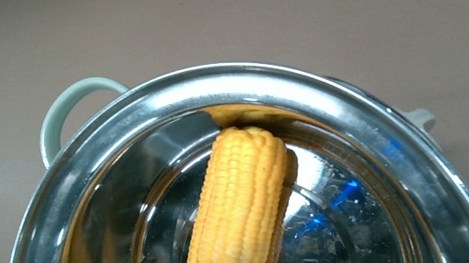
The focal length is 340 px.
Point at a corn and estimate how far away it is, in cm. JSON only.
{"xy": [237, 230], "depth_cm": 19.6}
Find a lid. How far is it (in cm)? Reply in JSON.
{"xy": [381, 209], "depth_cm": 19.8}
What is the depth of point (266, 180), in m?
0.20
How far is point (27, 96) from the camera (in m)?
0.37
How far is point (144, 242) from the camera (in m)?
0.23
